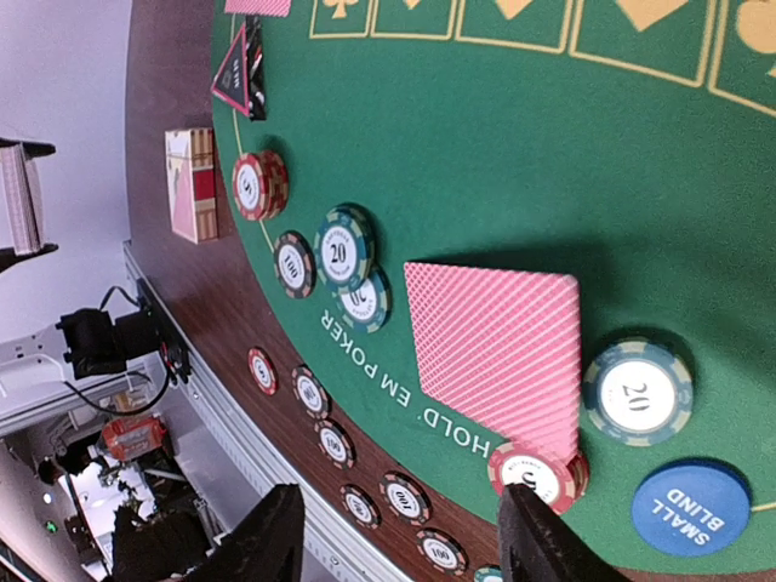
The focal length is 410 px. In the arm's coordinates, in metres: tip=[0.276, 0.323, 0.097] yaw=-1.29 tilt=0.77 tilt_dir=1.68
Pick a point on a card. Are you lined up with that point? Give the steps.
Card: at (497, 332)
Going straight down, the gripper lands at: (530, 397)
Error right in the picture ~ -0.017 m
Error up in the picture ~ 0.021 m
Picture right, in the arm's axes = (cos(yaw), sin(yaw)) = (cos(-1.29), sin(-1.29)) = (0.277, -0.961)
Picture up, in the arm's axes = (-sin(yaw), cos(yaw)) = (0.961, 0.277)
Move = error right * picture right + error up * picture up = -0.017 * (0.277, -0.961) + 0.021 * (0.961, 0.277) = (0.015, 0.022) m
Goal = tip + move = (0.276, 0.323) + (0.015, 0.022) = (0.291, 0.345) m
Distance to move = sqrt(0.015**2 + 0.022**2) = 0.027 m
Lined up (within 0.02 m)? 0.027 >= 0.02, so no
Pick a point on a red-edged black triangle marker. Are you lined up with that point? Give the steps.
Red-edged black triangle marker: at (230, 85)
Going straight down, the gripper lands at: (530, 397)
Error right in the picture ~ -0.198 m
Error up in the picture ~ 0.140 m
Picture right, in the arm's axes = (cos(yaw), sin(yaw)) = (cos(-1.29), sin(-1.29)) = (0.277, -0.961)
Picture up, in the arm's axes = (-sin(yaw), cos(yaw)) = (0.961, 0.277)
Move = error right * picture right + error up * picture up = -0.198 * (0.277, -0.961) + 0.140 * (0.961, 0.277) = (0.080, 0.229) m
Goal = tip + move = (0.276, 0.323) + (0.080, 0.229) = (0.356, 0.552) m
Distance to move = sqrt(0.080**2 + 0.229**2) = 0.243 m
Lined up (within 0.02 m)? 0.243 >= 0.02, so no
